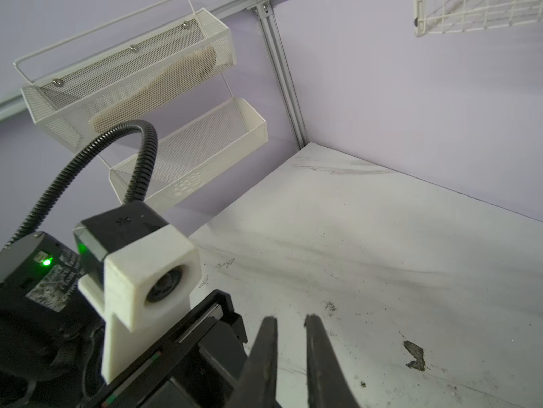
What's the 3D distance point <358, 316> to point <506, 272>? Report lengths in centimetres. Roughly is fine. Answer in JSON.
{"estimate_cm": 21}
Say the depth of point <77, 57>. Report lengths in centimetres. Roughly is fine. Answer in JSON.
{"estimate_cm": 44}
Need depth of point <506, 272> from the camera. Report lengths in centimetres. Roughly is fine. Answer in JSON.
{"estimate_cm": 29}
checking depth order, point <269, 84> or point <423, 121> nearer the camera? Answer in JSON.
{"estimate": "point <423, 121>"}
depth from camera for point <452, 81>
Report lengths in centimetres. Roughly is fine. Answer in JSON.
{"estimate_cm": 31}
